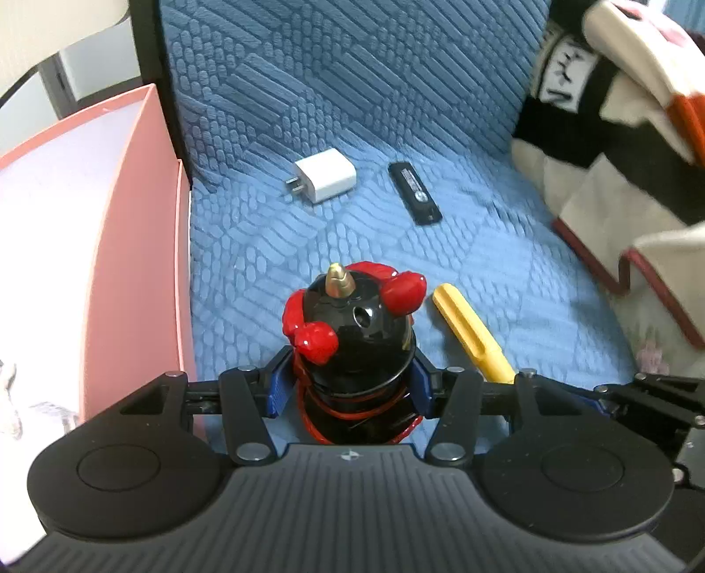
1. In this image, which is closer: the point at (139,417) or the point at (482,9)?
Pretty sure it's the point at (139,417).
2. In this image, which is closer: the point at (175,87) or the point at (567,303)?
Pretty sure it's the point at (175,87).
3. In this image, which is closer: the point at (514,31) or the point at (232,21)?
Pretty sure it's the point at (232,21).
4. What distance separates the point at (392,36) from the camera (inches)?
9.4 in or so.
